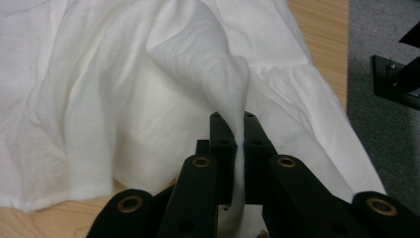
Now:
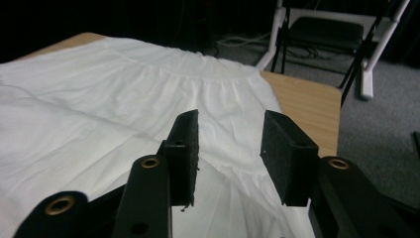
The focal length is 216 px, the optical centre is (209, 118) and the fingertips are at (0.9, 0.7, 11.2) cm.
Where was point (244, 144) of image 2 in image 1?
[237, 27]
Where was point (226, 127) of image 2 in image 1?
[209, 6]
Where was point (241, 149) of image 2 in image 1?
[234, 35]
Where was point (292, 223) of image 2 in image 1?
[313, 126]
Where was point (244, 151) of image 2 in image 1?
[238, 38]
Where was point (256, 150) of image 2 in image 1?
[255, 36]
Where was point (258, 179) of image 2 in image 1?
[262, 73]
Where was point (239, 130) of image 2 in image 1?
[227, 11]
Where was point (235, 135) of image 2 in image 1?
[222, 17]
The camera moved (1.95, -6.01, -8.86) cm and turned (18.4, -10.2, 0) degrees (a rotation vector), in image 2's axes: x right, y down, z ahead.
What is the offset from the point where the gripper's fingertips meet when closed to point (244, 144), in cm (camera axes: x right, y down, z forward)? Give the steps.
Match in image 1: (237, 27)
Lens distortion: small
Without the rotation = (237, 27) rotated by (-18.4, 10.2, 0) degrees = (274, 99)
Shift in y = 99 - 144 = -45 px
Pixels from centre = 99 - 118 = -19 px
Depth = (focal length × move down - pixels from centre × move ahead) / shift = (216 × (-6.01) - (-19) × (-8.86)) / (-45) = (-1298.16 - 168.34) / (-45) = -1466.5 / (-45) = 32.6 cm
Right of the camera = (x - centre x) × depth / focal length = (244 - 209) × 32.6 / 216 = 5.3 cm
Down from the camera = (y - centre y) × depth / focal length = (144 - 118) × 32.6 / 216 = 3.9 cm
Offset = (right, down, depth) - fingertips = (5.3, 3.9, 32.6) - (0.9, 0.7, 11.2) = (4.4, 3.2, 21.4) cm
Is that point where the fingertips would close? no
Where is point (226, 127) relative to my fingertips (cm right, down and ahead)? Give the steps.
Match in image 1: (209, 6)
Lens distortion: small
Without the rotation = (209, 6) rotated by (-18.4, 10.2, 0) degrees = (246, 83)
Shift in y = 83 - 127 = -44 px
Pixels from centre = 83 - 118 = -35 px
Depth = (focal length × move down - pixels from centre × move ahead) / shift = (216 × (-6.01) - (-35) × (-8.86)) / (-44) = (-1298.16 - 310.1) / (-44) = -1608.26 / (-44) = 36.6 cm
Right of the camera = (x - centre x) × depth / focal length = (226 - 209) × 36.6 / 216 = 2.9 cm
Down from the camera = (y - centre y) × depth / focal length = (127 - 118) × 36.6 / 216 = 1.5 cm
Offset = (right, down, depth) - fingertips = (2.9, 1.5, 36.6) - (0.9, 0.7, 11.2) = (2.0, 0.8, 25.4) cm
Is that point where the fingertips would close? no
